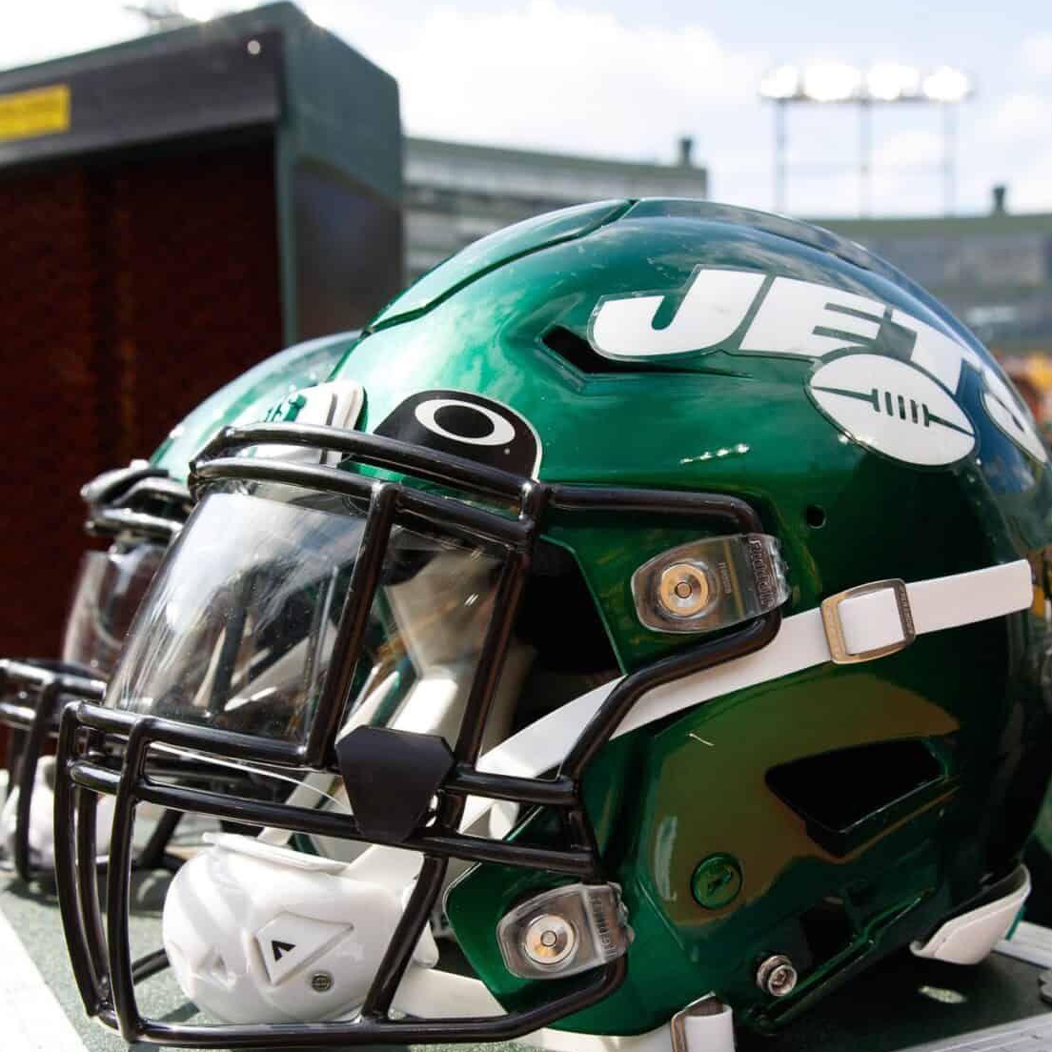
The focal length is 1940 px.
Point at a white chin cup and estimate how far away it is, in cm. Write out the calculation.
Location: (277, 933)
Edge pixels: (160, 922), (434, 947)
Size in the image = sqrt((434 - 160)^2 + (947 - 922)^2) = 275 px
Real size: about 8.4 cm
Distance = focal length * real size / size in the image = 1940 * 8.4 / 275 = 59.3 cm
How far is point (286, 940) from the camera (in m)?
0.587
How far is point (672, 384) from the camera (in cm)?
59.4
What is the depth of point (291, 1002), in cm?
59.2
